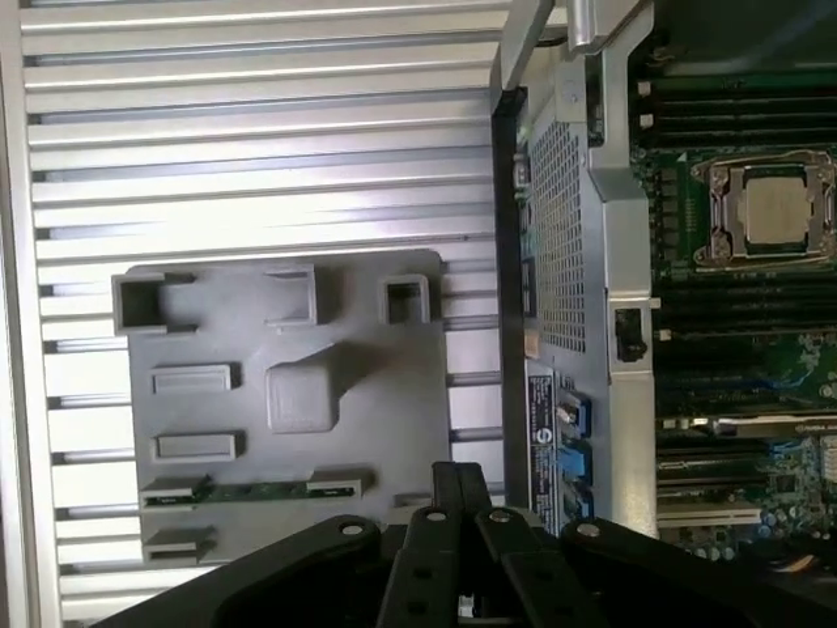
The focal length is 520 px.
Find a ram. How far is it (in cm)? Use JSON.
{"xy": [255, 492], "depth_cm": 34.9}
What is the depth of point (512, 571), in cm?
8.4
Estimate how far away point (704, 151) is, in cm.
33.8
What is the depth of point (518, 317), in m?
0.343
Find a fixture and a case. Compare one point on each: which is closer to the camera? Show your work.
Fixture: at (352, 327), depth ≈ 35.2 cm
Case: at (563, 195), depth ≈ 24.3 cm
Comparison: 24.3 < 35.2
Closer to the camera: case
